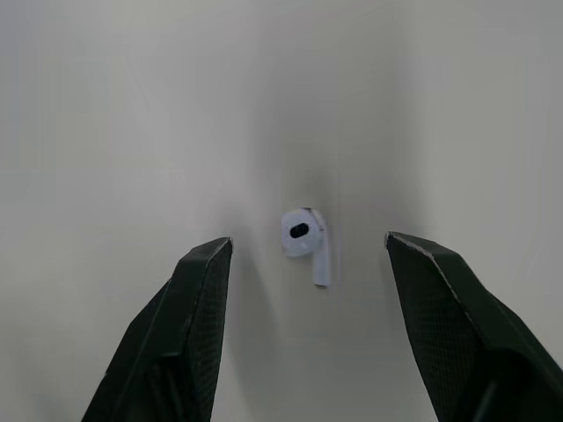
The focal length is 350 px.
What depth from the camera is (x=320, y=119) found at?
0.353 feet

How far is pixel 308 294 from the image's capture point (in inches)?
4.69

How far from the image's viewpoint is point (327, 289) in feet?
0.389

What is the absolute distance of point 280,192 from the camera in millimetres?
114

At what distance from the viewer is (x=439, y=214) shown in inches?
4.44

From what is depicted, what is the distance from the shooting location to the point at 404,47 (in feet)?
0.333

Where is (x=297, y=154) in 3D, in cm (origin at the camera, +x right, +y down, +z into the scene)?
(0.5, -1.9, 11.1)

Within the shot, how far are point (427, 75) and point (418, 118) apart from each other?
1.3 cm

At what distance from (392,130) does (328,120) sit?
0.020m

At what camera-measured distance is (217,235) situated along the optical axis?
12.0 centimetres

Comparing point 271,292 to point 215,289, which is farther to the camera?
point 271,292

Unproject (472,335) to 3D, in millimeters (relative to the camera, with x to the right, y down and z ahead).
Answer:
(34, 22, 60)

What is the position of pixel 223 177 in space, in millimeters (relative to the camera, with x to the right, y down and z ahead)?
(-20, -12, 116)

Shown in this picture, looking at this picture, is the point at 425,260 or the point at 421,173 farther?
the point at 421,173

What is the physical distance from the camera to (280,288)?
0.392 feet

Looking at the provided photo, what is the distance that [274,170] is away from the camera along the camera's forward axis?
0.113m

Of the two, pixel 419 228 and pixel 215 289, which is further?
pixel 419 228

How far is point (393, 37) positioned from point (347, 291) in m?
0.082

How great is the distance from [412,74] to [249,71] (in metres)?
0.050
